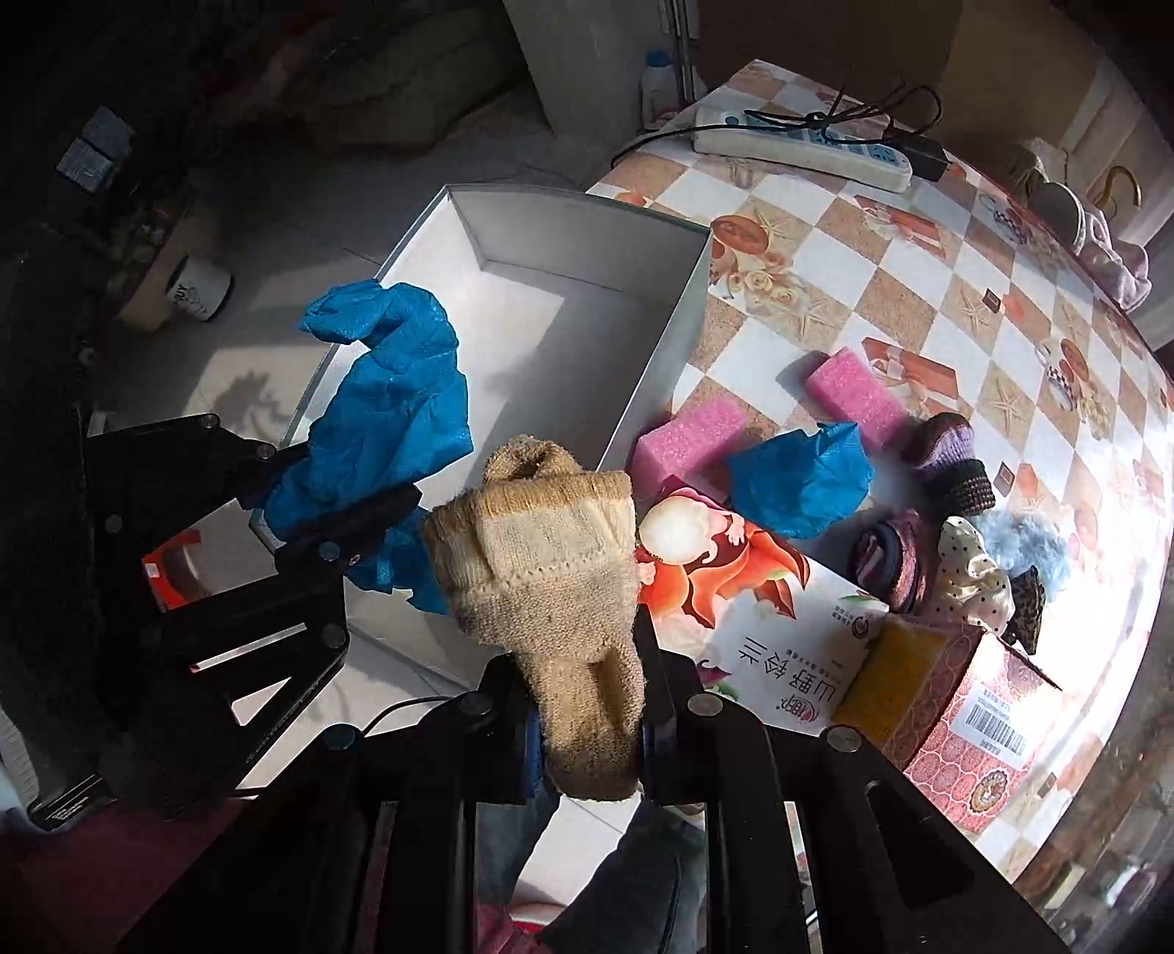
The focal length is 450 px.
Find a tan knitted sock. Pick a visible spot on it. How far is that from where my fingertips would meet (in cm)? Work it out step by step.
Where the fingertips would meet: at (595, 625), depth ≈ 12.9 cm
Tan knitted sock: at (532, 551), depth ≈ 8.5 cm
Ahead = object depth - fingertip depth = 8.5 - 12.9 = -4.4 cm
Right of the fingertips ≈ -1.2 cm
Down from the fingertips ≈ -2.7 cm
Straight-line distance = √(ahead² + right² + down²) = √((-4.4)² + (-1.2)² + (-2.7)²) = 5.3 cm
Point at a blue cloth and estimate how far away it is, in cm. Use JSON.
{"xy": [797, 485], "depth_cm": 22.1}
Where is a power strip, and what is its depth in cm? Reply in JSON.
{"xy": [870, 164], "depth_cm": 28.0}
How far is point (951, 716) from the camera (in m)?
0.117
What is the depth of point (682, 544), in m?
0.230
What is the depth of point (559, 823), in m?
0.791
